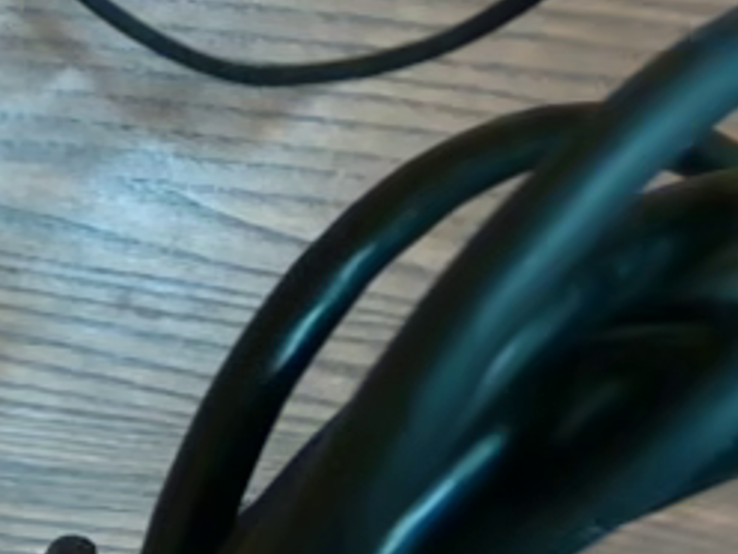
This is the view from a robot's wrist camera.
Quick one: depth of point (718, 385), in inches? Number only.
3.1
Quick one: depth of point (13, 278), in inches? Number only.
8.9
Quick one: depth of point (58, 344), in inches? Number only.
9.0
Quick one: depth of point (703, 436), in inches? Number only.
3.1
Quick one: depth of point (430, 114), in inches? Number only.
11.2
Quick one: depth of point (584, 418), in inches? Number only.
3.1
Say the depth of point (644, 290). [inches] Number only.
3.3
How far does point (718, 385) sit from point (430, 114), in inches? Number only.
8.4
